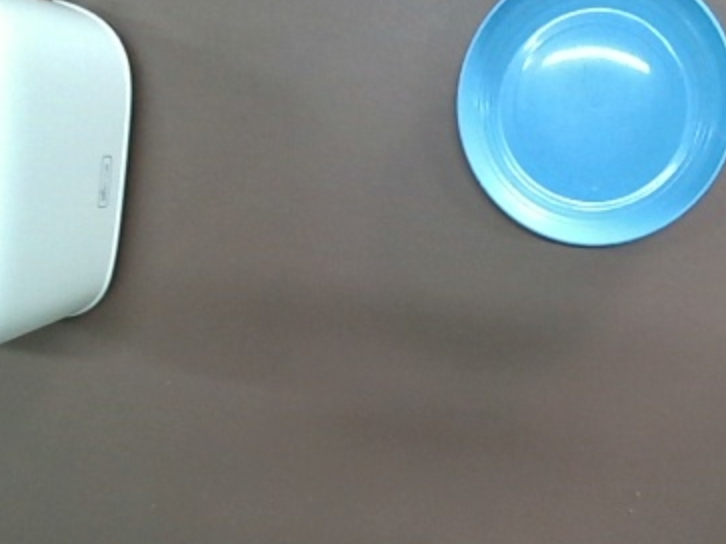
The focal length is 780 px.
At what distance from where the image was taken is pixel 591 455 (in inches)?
23.98

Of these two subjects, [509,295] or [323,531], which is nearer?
[509,295]

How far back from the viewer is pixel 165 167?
62.5 centimetres

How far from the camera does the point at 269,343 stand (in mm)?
638

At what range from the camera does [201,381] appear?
653 mm

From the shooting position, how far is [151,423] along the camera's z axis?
2.191ft

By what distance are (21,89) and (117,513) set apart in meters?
0.375

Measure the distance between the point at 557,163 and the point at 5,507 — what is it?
0.549m

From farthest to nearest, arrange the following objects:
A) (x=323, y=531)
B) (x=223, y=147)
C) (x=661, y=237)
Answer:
(x=323, y=531) → (x=223, y=147) → (x=661, y=237)

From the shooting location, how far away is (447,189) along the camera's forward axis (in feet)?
1.938

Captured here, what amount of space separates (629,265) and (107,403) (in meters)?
0.439

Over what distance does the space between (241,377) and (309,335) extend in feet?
0.222

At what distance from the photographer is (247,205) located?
61.9 centimetres

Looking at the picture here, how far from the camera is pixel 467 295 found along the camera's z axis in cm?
60.3

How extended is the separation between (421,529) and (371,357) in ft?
0.511

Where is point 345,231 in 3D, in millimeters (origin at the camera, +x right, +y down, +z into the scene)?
(-12, -31, 610)

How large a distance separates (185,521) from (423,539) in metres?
0.204

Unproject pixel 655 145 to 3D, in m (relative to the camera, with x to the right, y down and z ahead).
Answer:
(0.214, -0.094, 0.549)

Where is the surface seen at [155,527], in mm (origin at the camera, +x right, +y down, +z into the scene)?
(-176, 219, 686)

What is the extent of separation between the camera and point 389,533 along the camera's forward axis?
65.2 centimetres

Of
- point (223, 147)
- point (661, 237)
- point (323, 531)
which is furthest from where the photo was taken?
point (323, 531)

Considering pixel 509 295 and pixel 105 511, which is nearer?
pixel 509 295
